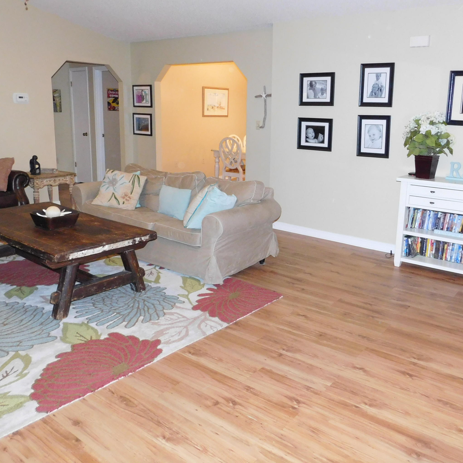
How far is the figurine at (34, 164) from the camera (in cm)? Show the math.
Endpoints: (34, 155), (35, 175)
Physical size ≈ 26.2 cm
Size in the image = √((35 - 34)² + (175 - 155)²) = 20 px
Focal length ≈ 450 px
Distance from the camera = focal length · physical size / size in the image = 450 · 26.2 / 20 = 589.5 cm
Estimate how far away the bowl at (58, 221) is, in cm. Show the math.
Endpoints: (31, 217), (79, 213)
Physical size ≈ 39.5 cm
Size in the image = √((79 - 31)² + (217 - 213)²) = 48 px
Distance from the camera = focal length · physical size / size in the image = 450 · 39.5 / 48 = 370.3 cm
